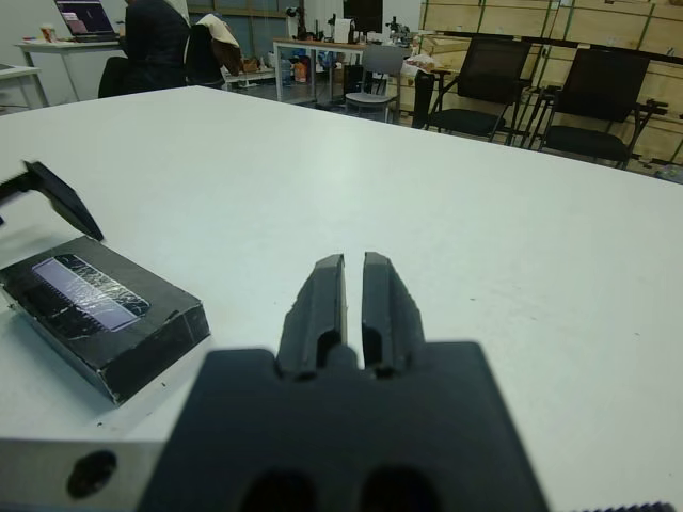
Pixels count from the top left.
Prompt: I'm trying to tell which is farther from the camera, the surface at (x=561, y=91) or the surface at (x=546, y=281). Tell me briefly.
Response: The surface at (x=561, y=91) is more distant.

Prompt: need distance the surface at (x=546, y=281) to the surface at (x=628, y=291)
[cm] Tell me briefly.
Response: I'd say 5.8cm.

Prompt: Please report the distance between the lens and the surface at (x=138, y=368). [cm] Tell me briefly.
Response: That's 15.2cm.

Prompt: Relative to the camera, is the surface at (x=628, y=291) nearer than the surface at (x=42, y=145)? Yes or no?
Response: yes

